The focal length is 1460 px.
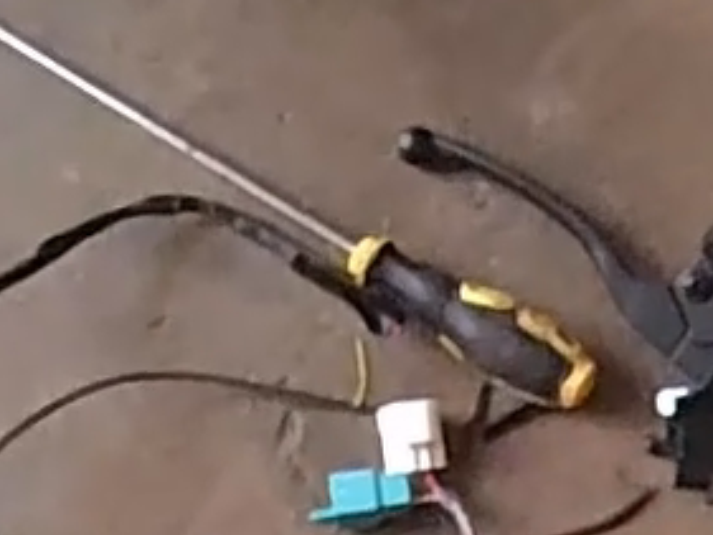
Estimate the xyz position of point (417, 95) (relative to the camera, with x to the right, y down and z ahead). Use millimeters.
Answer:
(27, -77, 649)

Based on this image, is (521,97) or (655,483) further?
(521,97)

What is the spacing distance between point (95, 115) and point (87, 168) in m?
0.03

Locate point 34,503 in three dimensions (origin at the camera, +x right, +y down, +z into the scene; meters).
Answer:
(-0.130, 0.095, 0.612)

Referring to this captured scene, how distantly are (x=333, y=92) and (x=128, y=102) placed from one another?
0.09 m

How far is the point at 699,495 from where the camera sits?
0.58 meters

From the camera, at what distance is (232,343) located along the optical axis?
2.070 feet

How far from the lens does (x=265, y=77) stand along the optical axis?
0.67 meters

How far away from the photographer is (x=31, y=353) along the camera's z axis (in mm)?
636

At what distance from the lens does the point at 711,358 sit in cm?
58.9

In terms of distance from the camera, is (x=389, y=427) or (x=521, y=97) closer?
(x=389, y=427)

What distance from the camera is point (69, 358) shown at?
24.96 inches

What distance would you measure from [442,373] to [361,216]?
8.1 cm

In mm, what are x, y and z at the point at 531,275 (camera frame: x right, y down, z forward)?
(76, 3, 629)

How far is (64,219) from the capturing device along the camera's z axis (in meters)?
0.65

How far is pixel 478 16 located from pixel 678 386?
19.5 centimetres

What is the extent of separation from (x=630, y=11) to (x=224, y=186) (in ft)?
0.66

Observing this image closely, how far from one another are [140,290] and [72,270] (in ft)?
0.10

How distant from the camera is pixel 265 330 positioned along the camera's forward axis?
0.63 m

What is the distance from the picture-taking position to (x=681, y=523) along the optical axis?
583 mm
